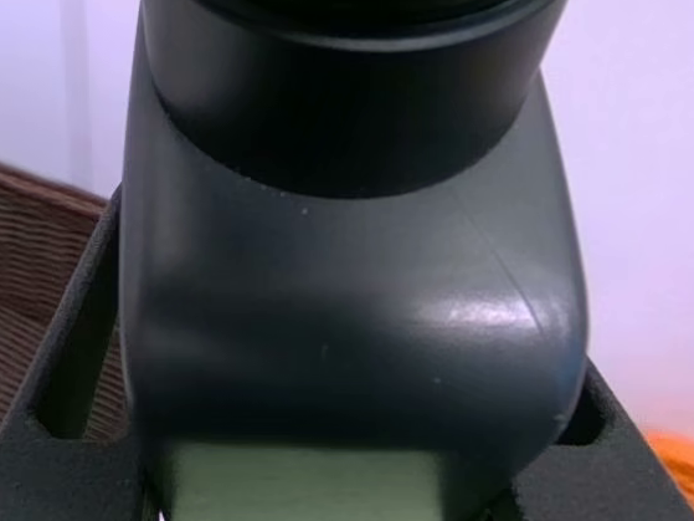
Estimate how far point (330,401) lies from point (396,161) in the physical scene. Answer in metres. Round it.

0.02 m

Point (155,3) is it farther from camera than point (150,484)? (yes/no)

no

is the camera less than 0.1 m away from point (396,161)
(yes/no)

yes

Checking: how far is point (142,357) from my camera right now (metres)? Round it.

0.06 m

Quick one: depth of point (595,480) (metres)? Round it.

0.08 m

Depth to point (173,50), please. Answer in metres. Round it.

0.06 m

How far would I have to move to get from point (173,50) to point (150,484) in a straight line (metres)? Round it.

0.04 m

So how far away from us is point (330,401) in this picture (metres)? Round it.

0.06 m

